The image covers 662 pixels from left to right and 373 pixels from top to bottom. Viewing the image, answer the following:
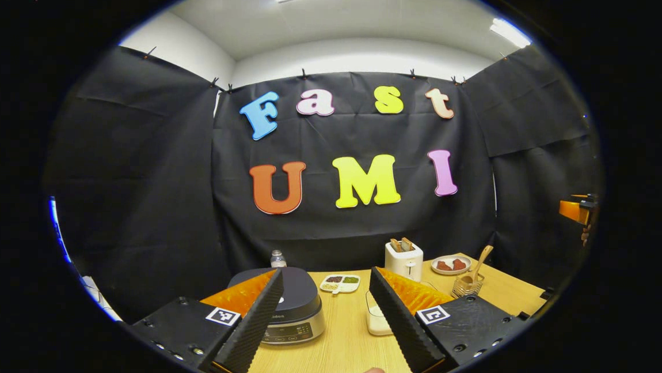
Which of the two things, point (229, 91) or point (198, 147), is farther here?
point (229, 91)

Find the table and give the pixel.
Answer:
(338, 350)

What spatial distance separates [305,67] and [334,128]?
2.499 feet

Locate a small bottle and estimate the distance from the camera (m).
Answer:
[278,259], 0.632 m

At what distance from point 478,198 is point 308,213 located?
40.70 inches

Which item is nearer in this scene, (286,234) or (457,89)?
(286,234)

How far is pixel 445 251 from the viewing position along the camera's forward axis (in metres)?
0.844

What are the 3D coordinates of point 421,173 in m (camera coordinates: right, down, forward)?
(0.503, -0.087, 0.938)

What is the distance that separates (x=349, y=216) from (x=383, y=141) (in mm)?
518

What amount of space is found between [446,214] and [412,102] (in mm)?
839

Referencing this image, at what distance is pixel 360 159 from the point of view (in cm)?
98.2

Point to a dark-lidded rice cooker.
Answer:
(293, 307)

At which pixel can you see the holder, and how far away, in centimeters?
(466, 286), 33.6 centimeters

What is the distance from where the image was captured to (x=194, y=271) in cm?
67.6

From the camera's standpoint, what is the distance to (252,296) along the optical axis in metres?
0.088

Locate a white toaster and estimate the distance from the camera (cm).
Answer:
[403, 259], 54.1 cm

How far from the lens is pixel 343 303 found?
19.34 inches

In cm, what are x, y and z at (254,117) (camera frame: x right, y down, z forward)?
(-51.1, -52.4, 107.9)

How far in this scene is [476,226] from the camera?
83.8 centimetres

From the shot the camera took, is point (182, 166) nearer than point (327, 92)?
Yes

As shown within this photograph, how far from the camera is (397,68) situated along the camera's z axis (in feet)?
3.689

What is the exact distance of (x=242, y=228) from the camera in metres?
0.937
